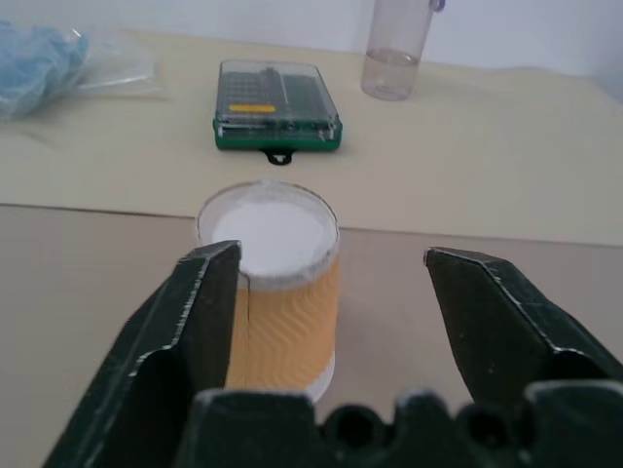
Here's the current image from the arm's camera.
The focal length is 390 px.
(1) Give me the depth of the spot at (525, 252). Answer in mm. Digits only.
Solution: 263
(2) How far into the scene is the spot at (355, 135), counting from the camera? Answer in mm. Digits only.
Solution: 376
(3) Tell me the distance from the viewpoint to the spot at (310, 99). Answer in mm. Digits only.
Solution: 367
